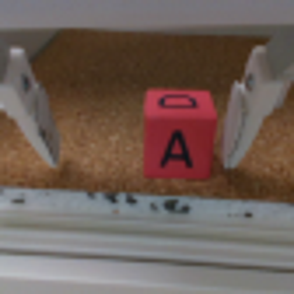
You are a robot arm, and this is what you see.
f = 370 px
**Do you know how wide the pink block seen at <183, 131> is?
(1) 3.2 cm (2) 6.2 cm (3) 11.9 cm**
(1) 3.2 cm

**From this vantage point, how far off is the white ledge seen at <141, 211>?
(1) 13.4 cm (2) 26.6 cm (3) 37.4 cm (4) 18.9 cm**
(4) 18.9 cm

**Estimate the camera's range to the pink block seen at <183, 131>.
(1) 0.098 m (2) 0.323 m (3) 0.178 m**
(3) 0.178 m

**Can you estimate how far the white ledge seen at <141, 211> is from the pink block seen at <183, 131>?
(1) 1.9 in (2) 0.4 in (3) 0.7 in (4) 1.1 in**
(1) 1.9 in

